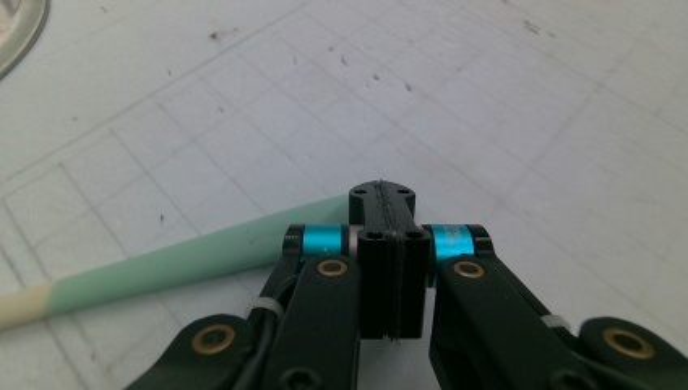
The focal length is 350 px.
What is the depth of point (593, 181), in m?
0.127
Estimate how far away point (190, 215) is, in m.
0.118
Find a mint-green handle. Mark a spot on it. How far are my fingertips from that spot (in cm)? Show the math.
Where the fingertips would meet: pixel (374, 218), depth ≈ 11.4 cm
Mint-green handle: pixel (179, 264), depth ≈ 10.7 cm
Ahead = object depth - fingertip depth = 10.7 - 11.4 = -0.7 cm
Right of the fingertips ≈ -6.0 cm
Down from the fingertips ≈ 1.4 cm
Total distance = √(ahead² + right² + down²) = √((-0.7)² + (-6.0)² + 1.4²) = 6.2 cm
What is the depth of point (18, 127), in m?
0.133
